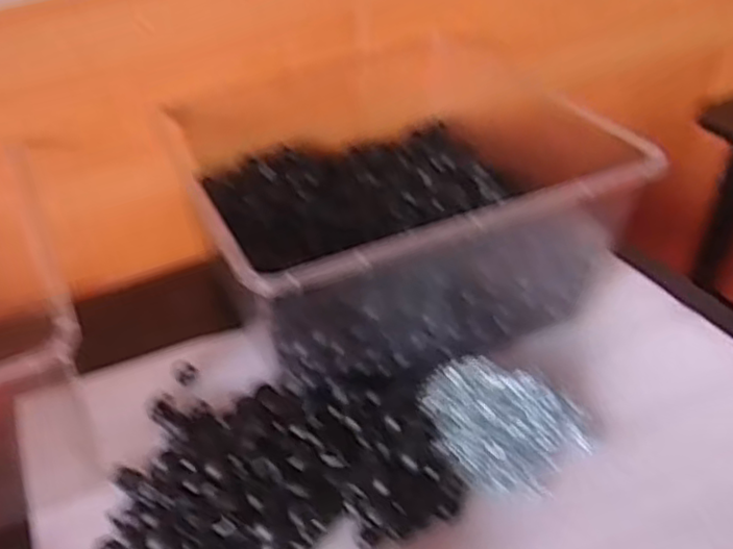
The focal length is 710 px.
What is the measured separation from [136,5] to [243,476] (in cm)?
38.3

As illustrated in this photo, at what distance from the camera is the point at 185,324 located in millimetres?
686

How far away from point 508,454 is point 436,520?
69mm

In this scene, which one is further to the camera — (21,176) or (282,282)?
(21,176)

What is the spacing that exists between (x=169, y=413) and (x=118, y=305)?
197 mm

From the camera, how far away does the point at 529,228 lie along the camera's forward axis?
0.588 meters

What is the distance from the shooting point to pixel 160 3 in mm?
590

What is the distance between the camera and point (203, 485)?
1.441 feet

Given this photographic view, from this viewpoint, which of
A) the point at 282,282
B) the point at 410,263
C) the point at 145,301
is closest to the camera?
the point at 282,282

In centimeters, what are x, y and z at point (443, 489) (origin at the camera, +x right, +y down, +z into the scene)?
(4.9, 13.9, 45.6)

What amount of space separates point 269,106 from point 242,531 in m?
0.409

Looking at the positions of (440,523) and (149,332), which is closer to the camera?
(440,523)

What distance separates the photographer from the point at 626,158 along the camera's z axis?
53.0 centimetres

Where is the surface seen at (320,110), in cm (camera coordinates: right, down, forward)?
(-4.8, -15.3, 70.8)

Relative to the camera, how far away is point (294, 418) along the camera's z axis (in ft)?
1.570

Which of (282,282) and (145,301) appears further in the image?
(145,301)

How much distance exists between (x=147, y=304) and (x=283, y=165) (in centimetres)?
18.5

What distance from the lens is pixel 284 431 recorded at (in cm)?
47.0

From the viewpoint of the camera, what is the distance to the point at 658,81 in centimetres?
88.8

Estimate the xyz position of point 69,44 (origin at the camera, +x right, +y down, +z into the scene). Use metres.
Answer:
(-0.237, -0.181, 0.569)

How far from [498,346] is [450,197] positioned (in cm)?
14.0

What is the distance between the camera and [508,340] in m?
0.561

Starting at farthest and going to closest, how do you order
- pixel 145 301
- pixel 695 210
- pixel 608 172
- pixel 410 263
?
pixel 695 210 > pixel 145 301 > pixel 410 263 > pixel 608 172
